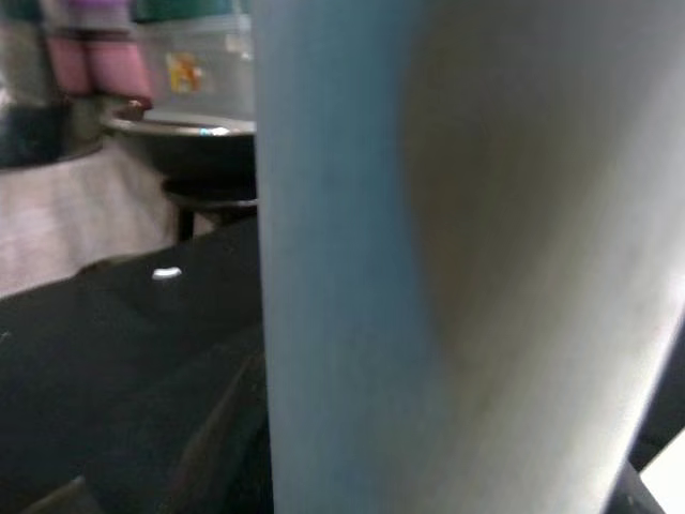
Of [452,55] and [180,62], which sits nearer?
[452,55]

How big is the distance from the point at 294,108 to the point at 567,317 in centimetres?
4.3

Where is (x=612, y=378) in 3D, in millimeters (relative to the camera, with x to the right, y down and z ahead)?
(38, 18, 60)

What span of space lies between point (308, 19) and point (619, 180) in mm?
39

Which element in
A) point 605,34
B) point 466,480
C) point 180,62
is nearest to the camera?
point 605,34

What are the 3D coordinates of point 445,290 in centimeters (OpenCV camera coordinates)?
(1.3, 0.5, 5.3)

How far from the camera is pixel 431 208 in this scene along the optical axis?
0.049 m

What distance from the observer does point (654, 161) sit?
0.048m

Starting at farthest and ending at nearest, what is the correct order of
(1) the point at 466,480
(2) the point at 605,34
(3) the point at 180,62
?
(3) the point at 180,62 → (1) the point at 466,480 → (2) the point at 605,34

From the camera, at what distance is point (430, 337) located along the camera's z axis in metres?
0.056

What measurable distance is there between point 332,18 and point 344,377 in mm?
45

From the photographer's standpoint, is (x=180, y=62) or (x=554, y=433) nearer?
(x=554, y=433)

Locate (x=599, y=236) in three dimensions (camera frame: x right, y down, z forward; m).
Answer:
(0.030, -0.002, 0.051)

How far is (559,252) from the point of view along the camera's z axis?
0.051 meters

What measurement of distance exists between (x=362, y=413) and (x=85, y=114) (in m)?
0.845

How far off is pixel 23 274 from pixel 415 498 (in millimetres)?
800

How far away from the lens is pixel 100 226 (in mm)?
747

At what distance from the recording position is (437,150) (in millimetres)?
47

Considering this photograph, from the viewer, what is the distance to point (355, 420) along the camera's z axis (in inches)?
2.44

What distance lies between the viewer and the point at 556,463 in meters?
0.062

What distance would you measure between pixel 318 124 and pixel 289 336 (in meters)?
0.031

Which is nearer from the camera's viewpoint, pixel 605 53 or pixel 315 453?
pixel 605 53

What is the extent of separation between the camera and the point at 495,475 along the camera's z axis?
0.062 meters
